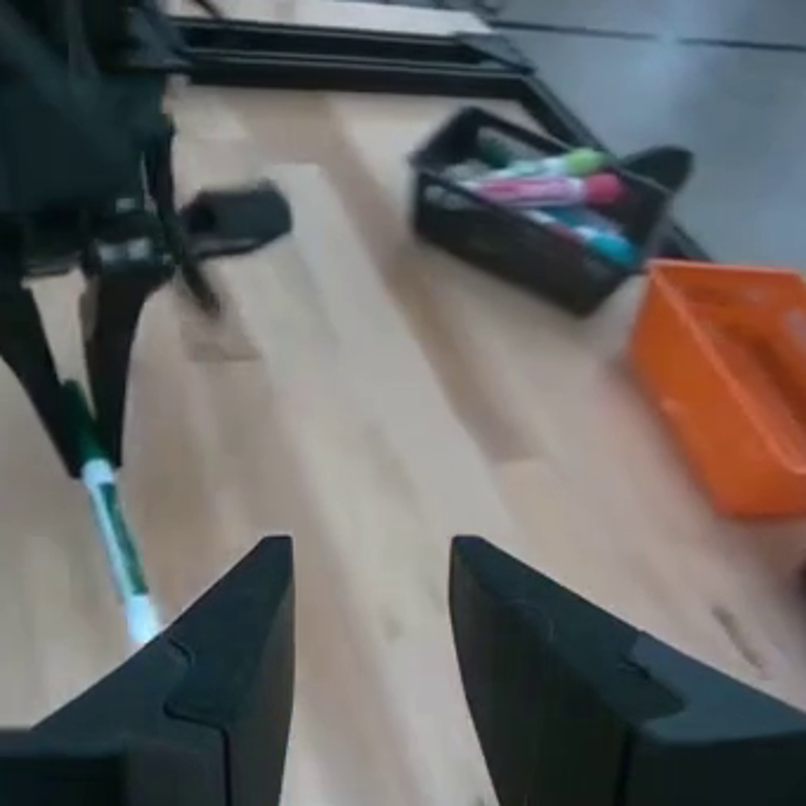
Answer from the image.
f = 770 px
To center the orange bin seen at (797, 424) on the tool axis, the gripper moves 28.4 centimeters right and 9.9 centimeters down.
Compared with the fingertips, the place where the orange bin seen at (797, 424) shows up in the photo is higher.
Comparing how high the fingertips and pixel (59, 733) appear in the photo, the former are higher.
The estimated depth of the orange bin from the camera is 45.0 centimeters.
